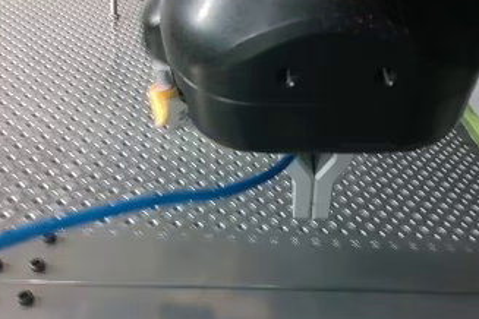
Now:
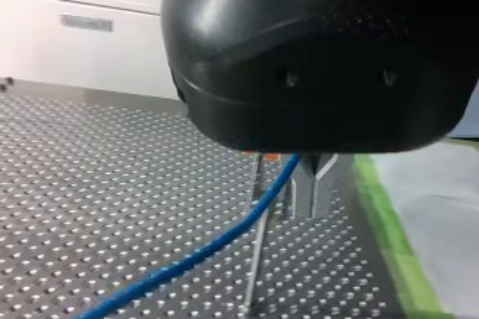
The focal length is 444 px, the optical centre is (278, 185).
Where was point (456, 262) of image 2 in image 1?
out of view
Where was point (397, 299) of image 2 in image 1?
[470, 138]
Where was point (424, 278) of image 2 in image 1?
out of view
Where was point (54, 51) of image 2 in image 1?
out of view
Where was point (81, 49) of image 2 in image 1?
out of view
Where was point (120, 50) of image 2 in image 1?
out of view
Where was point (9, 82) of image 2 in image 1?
out of view
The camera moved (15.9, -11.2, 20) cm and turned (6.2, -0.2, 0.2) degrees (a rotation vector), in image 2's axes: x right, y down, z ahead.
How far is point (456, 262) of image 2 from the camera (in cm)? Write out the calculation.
In image 1: out of view, so can't triangulate
Depth by eye: about 52.4 cm
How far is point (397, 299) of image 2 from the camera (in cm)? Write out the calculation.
In image 1: (470, 138)
Lens distortion: small
Without the rotation = (470, 138) rotated by (-6.2, 0.2, -0.2) degrees = (471, 186)
Parallax in y = 186 - 299 = -113 px
Pixels from centre = 186 - 185 = 1 px
Depth = (focal length * move down - pixels from centre * move ahead) / parallax = (444 * (-11.2) - 1 * 20) / (-113) = (-4972.8 - 20) / (-113) = -4992.8 / (-113) = 44.2 cm
